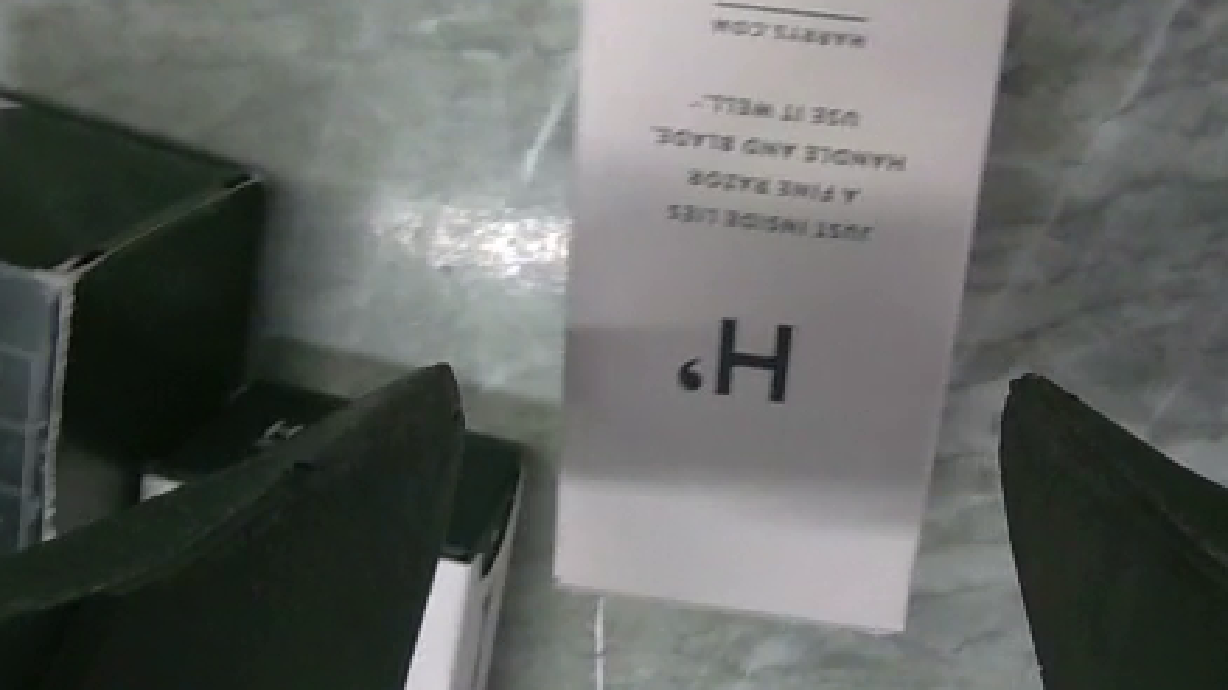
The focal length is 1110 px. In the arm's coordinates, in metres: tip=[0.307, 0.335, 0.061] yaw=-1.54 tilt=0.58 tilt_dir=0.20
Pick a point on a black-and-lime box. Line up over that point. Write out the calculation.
Black-and-lime box: at (51, 265)
Going straight down, the gripper lands at: (733, 371)
Offset right in the image ≈ -0.087 m
Offset up in the image ≈ 0.020 m
Image right, in the arm's axes = (cos(yaw), sin(yaw)) = (cos(-1.54), sin(-1.54)) = (0.031, -1.000)
Image up, in the arm's axes = (-sin(yaw), cos(yaw)) = (1.000, 0.031)
Move = offset right × image right + offset up × image up = -0.087 × (0.031, -1.000) + 0.020 × (1.000, 0.031) = (0.017, 0.088) m
Goal = tip + move = (0.307, 0.335) + (0.017, 0.088) = (0.324, 0.423) m
Distance to move = √(0.017² + 0.088²) = 0.090 m
Lined up already (within 0.02 m)? 0.090 ≥ 0.02, so no
